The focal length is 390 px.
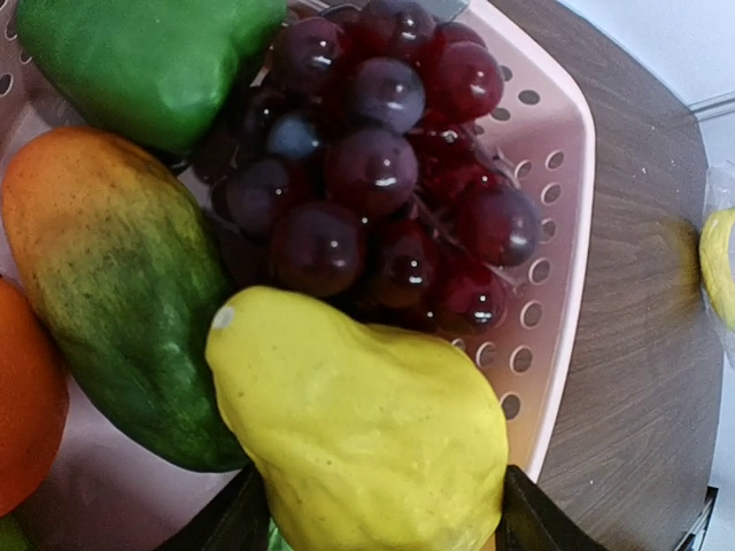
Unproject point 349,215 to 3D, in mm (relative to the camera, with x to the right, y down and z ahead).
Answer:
(-6, -15, 82)

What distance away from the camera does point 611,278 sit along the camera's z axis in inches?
10.19

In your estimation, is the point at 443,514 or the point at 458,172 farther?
the point at 458,172

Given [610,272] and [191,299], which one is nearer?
[191,299]

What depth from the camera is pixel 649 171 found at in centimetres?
31.6

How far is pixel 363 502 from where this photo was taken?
0.07m

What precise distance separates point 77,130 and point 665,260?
44.6 centimetres

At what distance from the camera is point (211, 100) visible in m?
0.08

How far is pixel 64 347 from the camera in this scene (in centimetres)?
7.4

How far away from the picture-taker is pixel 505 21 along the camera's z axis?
0.10 meters

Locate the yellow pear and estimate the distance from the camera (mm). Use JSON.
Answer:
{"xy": [368, 425], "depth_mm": 74}

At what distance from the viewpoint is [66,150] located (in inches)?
2.89

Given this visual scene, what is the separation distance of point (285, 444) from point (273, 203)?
0.05m

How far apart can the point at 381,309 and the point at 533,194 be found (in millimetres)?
73

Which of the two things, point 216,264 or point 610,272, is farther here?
point 610,272

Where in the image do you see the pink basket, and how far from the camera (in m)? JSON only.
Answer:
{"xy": [551, 195], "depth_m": 0.119}

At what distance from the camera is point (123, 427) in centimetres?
8.2

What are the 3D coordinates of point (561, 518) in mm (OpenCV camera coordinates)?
(38, 47, 63)

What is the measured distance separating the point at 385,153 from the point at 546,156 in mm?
79
